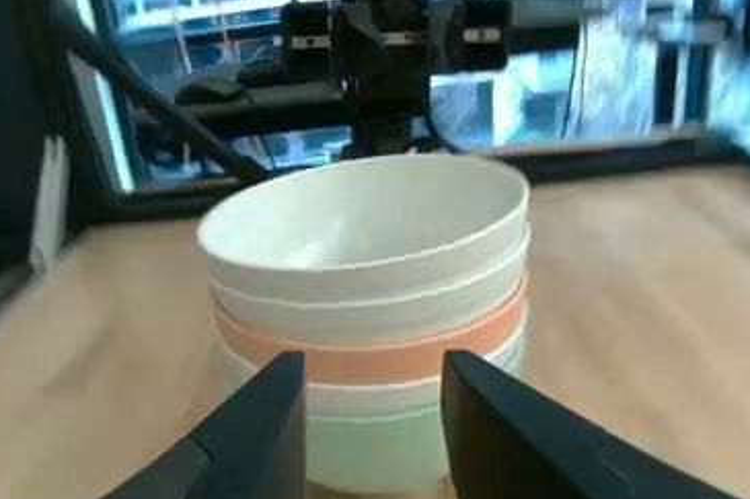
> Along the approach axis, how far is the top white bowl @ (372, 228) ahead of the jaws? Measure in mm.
254 millimetres
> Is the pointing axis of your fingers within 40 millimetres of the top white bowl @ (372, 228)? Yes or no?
no
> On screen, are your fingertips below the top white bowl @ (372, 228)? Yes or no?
yes
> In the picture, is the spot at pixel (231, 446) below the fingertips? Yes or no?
yes
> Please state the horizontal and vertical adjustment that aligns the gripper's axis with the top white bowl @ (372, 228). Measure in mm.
right 19 millimetres; down 55 millimetres
